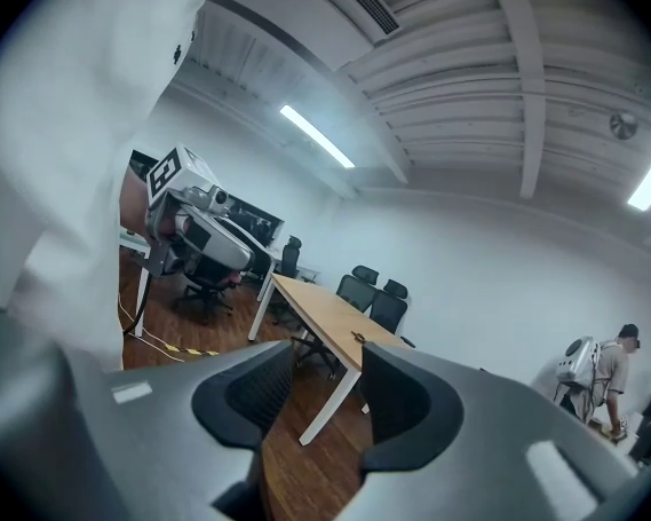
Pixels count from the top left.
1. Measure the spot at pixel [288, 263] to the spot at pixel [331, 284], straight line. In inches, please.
31.2 inches
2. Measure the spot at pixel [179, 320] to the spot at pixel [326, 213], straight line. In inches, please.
104.8 inches
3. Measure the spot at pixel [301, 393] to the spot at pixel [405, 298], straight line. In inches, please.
54.3 inches
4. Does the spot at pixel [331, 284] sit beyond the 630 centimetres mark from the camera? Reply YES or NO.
NO
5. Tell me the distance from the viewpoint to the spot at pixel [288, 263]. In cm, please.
220.5 centimetres
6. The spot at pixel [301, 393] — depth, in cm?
105.7 centimetres
